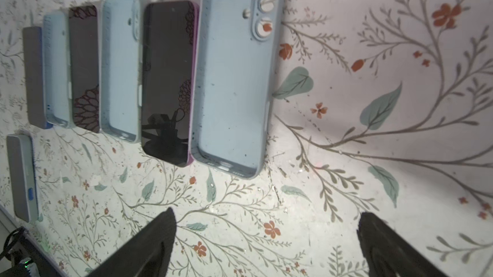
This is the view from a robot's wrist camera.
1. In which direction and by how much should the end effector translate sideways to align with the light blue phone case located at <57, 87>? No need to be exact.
My estimate is 31 centimetres left.
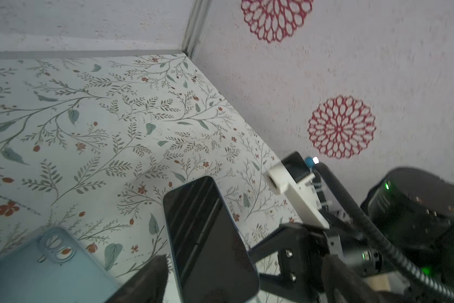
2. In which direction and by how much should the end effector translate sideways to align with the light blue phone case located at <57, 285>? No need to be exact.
My estimate is 21 centimetres left.
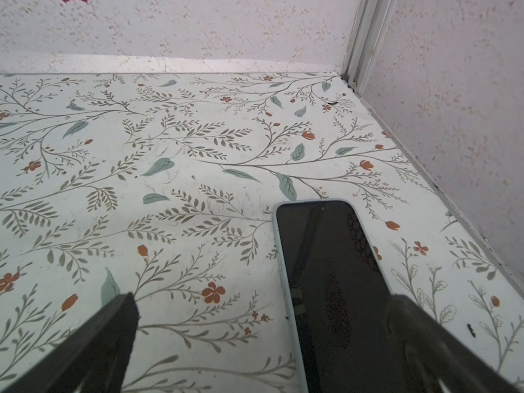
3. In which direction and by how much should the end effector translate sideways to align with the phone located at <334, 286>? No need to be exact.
My estimate is 5 centimetres right.
